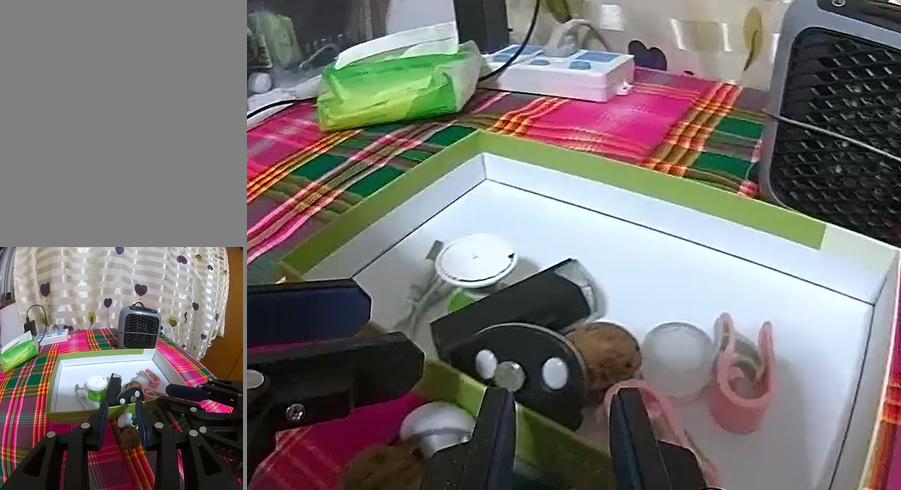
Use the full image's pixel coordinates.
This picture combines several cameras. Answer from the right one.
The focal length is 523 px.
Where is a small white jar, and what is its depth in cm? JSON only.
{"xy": [675, 359], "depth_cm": 18.2}
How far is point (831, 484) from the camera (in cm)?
15.3
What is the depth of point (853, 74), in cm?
20.5
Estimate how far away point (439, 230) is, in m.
0.284
